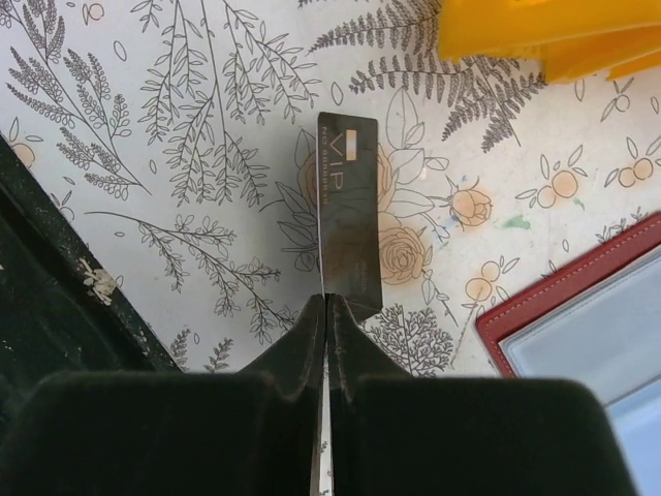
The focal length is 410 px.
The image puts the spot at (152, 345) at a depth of 19.8 cm.
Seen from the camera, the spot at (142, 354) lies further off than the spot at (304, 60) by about 3.2 cm.
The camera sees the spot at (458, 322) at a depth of 19.3 cm.
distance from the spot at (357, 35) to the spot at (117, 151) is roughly 11.2 cm
